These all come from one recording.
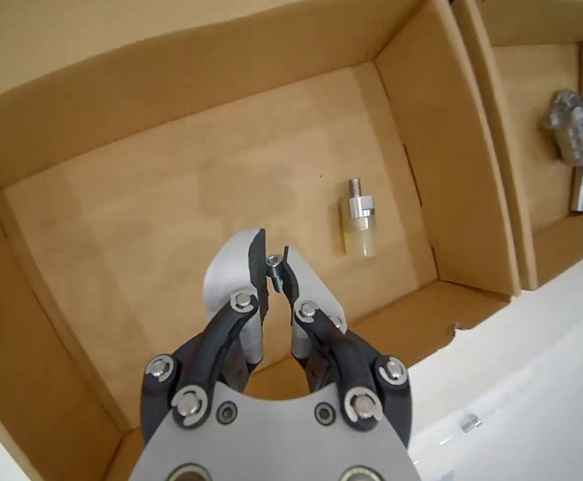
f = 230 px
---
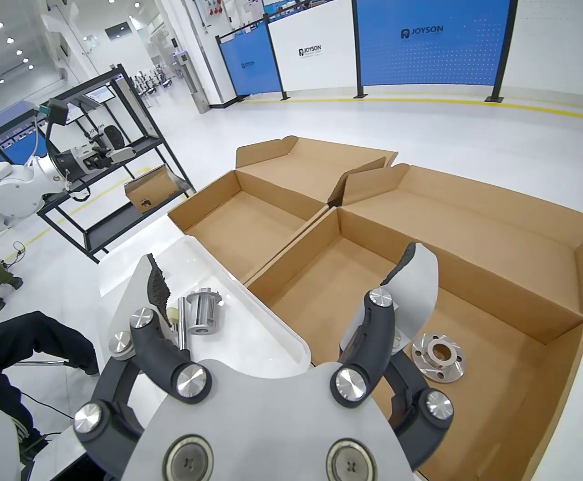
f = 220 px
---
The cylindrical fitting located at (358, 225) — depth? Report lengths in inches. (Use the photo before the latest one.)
7.1 in
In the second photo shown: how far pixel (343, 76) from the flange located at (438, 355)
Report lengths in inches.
145.0 in
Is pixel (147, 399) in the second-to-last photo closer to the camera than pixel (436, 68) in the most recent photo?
yes
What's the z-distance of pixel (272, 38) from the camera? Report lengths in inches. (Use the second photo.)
128.0 in
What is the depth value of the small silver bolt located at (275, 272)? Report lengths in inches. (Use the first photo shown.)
5.0 in
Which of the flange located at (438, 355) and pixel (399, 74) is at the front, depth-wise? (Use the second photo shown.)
the flange located at (438, 355)
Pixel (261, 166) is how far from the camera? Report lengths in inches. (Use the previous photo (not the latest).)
6.9 in
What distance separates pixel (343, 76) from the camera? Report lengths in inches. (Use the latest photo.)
117.1 in
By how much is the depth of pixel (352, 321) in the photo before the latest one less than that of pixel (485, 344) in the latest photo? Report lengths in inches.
1.6 in
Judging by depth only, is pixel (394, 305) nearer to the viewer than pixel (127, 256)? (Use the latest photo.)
yes
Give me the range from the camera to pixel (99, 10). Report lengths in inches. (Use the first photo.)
3.8 in
